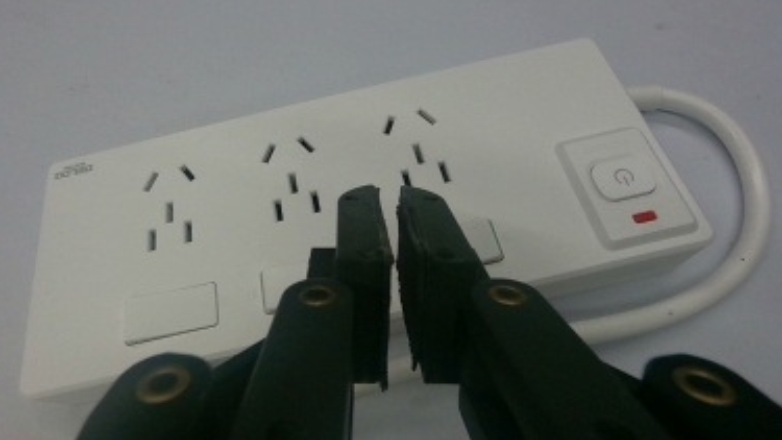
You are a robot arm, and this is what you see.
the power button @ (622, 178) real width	1.8 cm
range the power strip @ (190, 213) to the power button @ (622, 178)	14.0 cm
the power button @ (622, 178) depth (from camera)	14.0 cm
